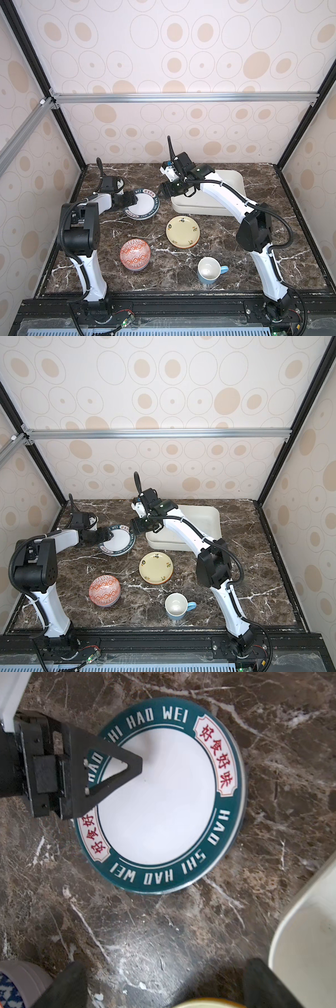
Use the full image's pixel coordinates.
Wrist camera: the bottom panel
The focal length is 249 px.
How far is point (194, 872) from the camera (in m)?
0.226
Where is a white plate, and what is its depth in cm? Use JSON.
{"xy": [157, 795], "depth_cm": 25.8}
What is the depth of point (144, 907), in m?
0.271
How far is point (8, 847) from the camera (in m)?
0.362
